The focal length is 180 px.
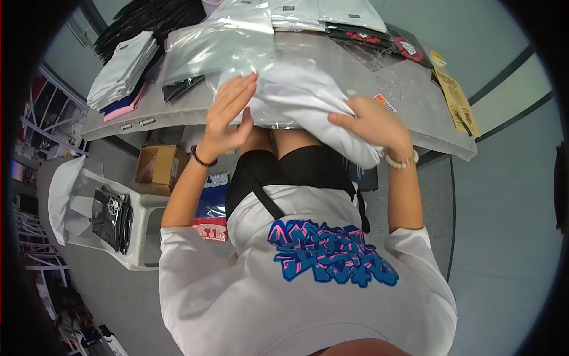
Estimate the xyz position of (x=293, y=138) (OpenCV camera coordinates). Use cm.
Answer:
(0.7, -14.4, 53.3)

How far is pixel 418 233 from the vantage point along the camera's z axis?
0.883 ft

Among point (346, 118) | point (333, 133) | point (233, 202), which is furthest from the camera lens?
point (233, 202)

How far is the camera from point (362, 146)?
0.873 feet

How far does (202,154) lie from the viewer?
27.1 cm

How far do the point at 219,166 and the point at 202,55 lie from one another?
0.746 metres

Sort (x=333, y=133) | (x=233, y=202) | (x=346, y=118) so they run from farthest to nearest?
(x=233, y=202) > (x=333, y=133) > (x=346, y=118)

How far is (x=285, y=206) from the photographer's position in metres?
0.406

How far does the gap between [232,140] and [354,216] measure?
1.132ft

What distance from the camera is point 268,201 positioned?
42.1cm

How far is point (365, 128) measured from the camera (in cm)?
22.9

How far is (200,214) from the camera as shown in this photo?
916 millimetres

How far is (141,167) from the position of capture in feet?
2.885

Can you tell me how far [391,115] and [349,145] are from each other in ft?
0.296

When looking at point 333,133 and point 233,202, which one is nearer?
point 333,133

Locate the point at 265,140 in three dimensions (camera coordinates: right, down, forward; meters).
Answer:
(-0.081, -0.148, 0.565)

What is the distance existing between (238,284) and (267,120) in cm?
32.7

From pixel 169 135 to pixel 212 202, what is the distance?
0.618 meters

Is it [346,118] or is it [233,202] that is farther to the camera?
[233,202]

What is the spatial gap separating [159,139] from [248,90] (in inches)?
47.53

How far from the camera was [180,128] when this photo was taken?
108.0cm

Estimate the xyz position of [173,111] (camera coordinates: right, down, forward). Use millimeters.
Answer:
(-332, -215, 403)
